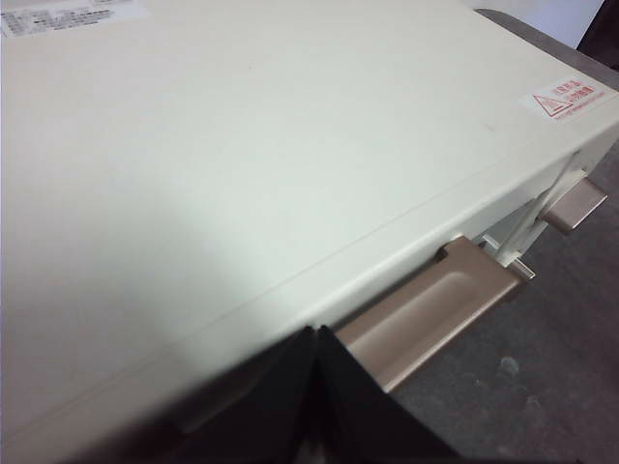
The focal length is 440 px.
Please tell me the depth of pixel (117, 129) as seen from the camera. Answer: 16.2 cm
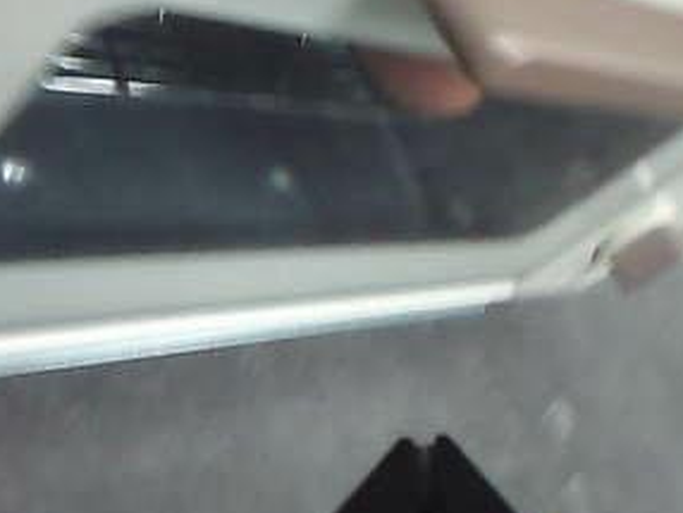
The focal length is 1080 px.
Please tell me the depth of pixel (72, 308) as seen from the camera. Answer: 28.2 cm
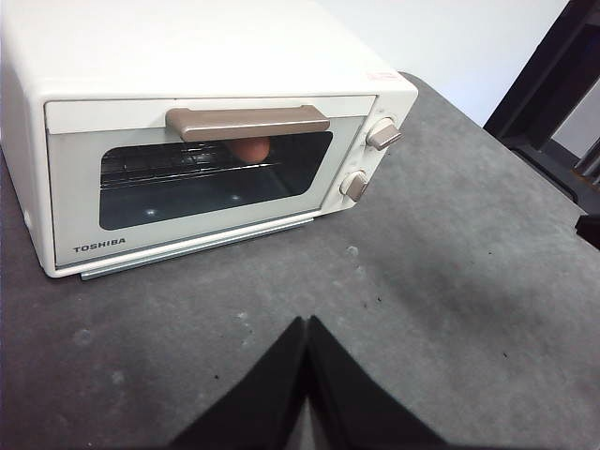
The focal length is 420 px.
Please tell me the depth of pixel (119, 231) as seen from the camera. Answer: 36.9 cm
